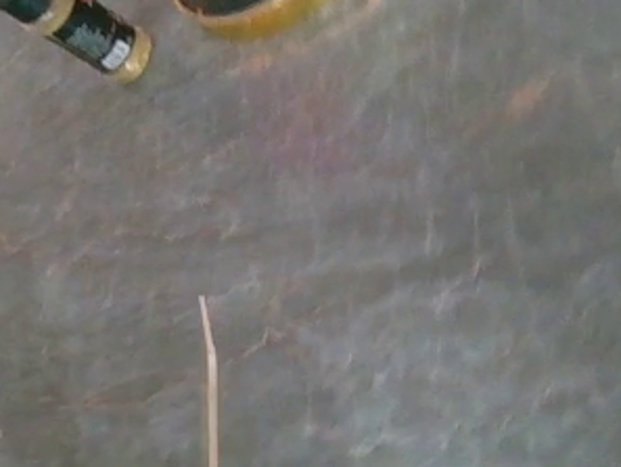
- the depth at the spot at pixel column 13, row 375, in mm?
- Roughly 492 millimeters
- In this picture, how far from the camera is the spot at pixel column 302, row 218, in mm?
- Roughly 399 millimeters
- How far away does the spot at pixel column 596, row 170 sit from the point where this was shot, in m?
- Roughly 0.321 meters
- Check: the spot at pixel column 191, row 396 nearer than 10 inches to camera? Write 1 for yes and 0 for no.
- 0
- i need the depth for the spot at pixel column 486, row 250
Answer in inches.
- Roughly 13.2 inches
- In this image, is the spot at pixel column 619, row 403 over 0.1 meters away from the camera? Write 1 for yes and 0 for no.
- 1
